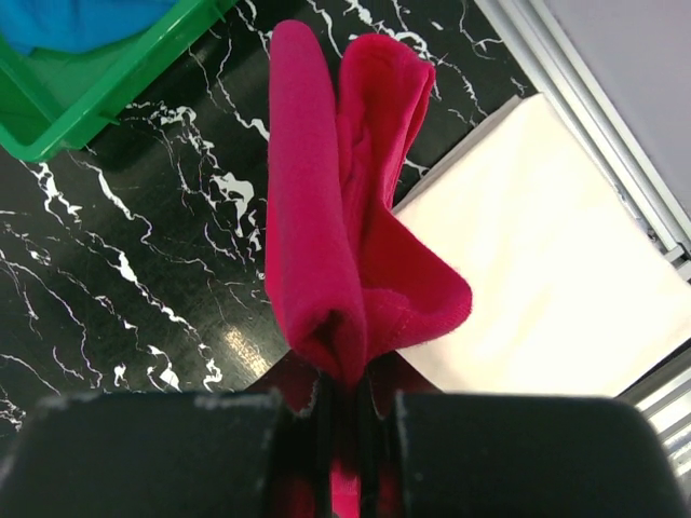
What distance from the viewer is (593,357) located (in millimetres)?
354

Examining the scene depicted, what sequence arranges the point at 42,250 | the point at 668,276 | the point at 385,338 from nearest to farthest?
the point at 385,338, the point at 668,276, the point at 42,250

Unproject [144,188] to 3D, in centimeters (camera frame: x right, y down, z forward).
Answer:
(-18.3, -6.7, 37.4)

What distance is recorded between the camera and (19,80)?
0.353m

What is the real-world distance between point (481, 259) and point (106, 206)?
0.330 metres

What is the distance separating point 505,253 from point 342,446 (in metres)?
0.282

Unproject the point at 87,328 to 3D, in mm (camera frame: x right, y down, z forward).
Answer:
(-245, 61, 392)

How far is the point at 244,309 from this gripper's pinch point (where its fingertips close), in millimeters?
259

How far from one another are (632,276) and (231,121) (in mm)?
360

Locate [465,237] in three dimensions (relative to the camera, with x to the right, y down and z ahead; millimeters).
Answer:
(93, -21, 340)

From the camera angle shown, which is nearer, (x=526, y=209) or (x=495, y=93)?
(x=526, y=209)

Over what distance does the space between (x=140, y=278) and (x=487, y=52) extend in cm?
36.6

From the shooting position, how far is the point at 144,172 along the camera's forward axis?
37.2cm

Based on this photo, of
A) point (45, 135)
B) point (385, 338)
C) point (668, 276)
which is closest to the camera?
point (385, 338)

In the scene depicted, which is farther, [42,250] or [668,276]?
[42,250]

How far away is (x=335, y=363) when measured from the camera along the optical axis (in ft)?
0.323

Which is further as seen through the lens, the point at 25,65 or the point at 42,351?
the point at 42,351

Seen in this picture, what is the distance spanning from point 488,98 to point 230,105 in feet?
0.730

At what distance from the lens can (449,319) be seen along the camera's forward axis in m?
0.128

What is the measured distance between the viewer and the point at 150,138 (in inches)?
14.47

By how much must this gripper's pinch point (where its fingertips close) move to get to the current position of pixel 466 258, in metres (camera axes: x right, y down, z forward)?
(0.097, -0.024, 0.195)

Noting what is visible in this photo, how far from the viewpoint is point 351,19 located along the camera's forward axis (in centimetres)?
35.3

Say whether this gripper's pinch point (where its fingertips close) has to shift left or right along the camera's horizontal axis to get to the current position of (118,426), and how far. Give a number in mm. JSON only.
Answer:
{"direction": "left", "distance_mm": 16}

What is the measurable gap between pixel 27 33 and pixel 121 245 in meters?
0.177

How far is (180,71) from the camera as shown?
1.179 feet

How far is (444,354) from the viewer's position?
36.3 centimetres

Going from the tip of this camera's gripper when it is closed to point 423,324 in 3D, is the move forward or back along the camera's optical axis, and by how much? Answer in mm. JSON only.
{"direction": "back", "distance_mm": 26}
